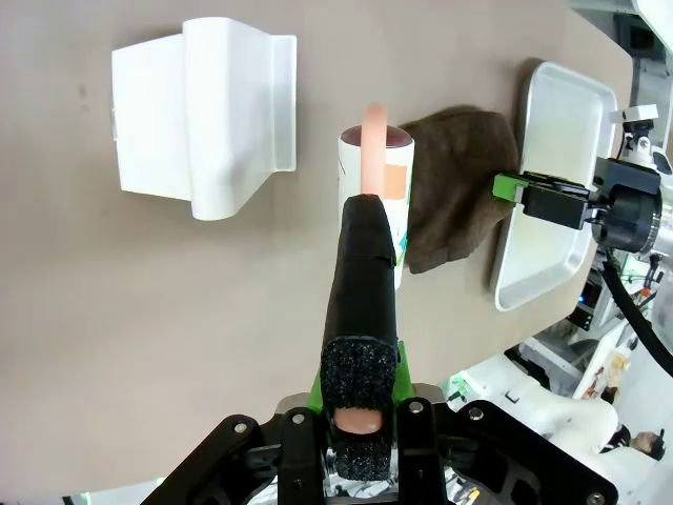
Question: What depth would a depth sensor at the camera report for the spot at pixel <620, 104>, in centimetres?
Answer: 56.3 cm

Question: What depth would a depth sensor at the camera report for the spot at pixel <576, 119>, in centimetres?
Answer: 49.4 cm

Question: What depth would a depth sensor at the camera report for the spot at pixel <179, 357>, in centimetres?
Answer: 33.0 cm

Question: What depth would a depth sensor at the camera report for the spot at pixel <585, 242>, in centimetres?
Answer: 64.8 cm

Question: What depth would a depth sensor at the camera report for the spot at pixel <141, 108>, in centimetres?
Answer: 20.3 cm

Question: What depth would a depth sensor at the camera report for the spot at pixel <57, 83>, in centimetres?
Answer: 18.4 cm

Question: What's the camera's distance to the spot at pixel <404, 60>, in centimetres?
Answer: 31.5 cm

Question: How far is the spot at pixel <585, 242> to the spot at pixel <141, 108>, in centimetres?
Answer: 75.4 cm

